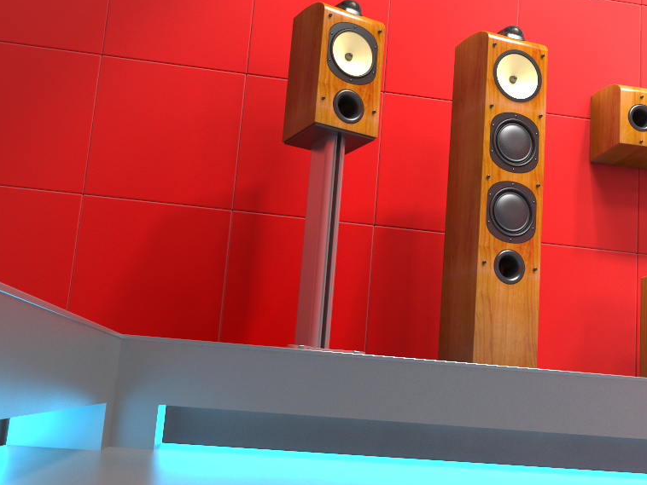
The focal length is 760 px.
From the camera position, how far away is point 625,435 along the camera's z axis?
184cm

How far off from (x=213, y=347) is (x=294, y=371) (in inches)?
7.7

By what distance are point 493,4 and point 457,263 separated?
1.20m

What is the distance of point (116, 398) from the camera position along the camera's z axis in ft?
5.65

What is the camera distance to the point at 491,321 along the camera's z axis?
6.87 ft

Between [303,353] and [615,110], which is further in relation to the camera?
[615,110]

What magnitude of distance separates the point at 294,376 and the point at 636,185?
1.72 meters

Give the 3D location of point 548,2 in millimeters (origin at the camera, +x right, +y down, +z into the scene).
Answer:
(869, -925, 2926)

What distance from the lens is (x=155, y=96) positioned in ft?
8.79

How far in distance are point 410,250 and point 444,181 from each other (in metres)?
0.29

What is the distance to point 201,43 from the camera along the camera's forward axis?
8.97ft

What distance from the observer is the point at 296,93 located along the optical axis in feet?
7.45

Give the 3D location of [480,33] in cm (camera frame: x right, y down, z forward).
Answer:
(48, -63, 230)

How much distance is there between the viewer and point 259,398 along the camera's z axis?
1.76m

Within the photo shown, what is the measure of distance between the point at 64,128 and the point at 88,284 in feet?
1.78

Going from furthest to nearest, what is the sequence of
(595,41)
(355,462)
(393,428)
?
(595,41), (393,428), (355,462)

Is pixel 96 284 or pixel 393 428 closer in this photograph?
pixel 393 428

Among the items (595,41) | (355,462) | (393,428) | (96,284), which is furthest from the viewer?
(595,41)

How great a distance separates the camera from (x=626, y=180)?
9.28 feet

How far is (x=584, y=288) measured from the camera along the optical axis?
8.97ft

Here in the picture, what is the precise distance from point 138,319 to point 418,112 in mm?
1234

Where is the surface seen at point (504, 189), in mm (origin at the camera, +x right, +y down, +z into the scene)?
(520, -152, 2167)
